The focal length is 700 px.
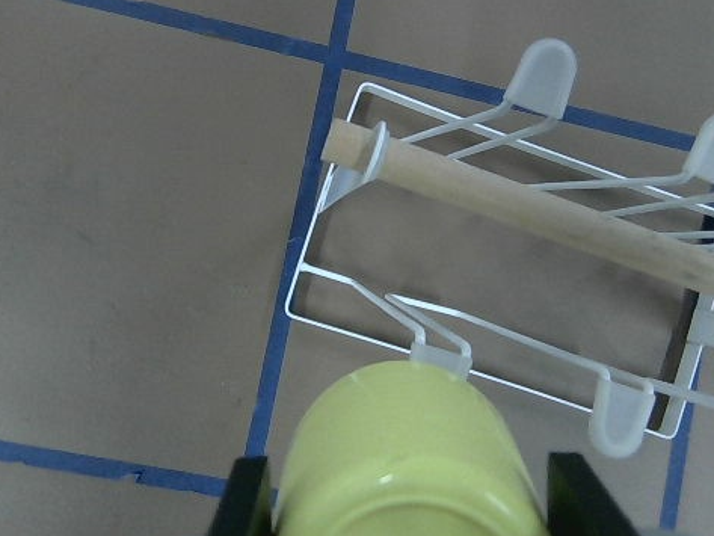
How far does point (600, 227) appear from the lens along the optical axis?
21.5 centimetres

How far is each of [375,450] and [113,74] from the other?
292 millimetres

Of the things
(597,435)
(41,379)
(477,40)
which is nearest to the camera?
(597,435)

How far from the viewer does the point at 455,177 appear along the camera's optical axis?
209 mm

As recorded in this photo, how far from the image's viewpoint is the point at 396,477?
13.8cm

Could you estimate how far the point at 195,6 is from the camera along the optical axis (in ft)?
1.220

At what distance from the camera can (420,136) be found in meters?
0.383

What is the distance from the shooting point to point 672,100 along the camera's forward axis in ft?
1.329

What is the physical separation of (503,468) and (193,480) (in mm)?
260

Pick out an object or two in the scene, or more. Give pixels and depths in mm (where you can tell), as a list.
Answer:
- wooden rod (547,215): 213 mm
- cup (397,495): 137 mm
- rack prong (440,355)

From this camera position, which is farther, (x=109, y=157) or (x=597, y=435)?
(x=109, y=157)

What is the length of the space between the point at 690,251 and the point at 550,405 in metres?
0.194

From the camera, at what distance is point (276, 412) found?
378 mm

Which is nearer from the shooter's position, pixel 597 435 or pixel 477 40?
pixel 597 435

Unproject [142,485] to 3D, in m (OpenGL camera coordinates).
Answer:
(-0.111, -0.113, -0.369)

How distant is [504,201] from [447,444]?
88mm

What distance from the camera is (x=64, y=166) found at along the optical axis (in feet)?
1.193

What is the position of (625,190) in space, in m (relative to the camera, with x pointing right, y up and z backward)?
(0.154, 0.044, -0.401)
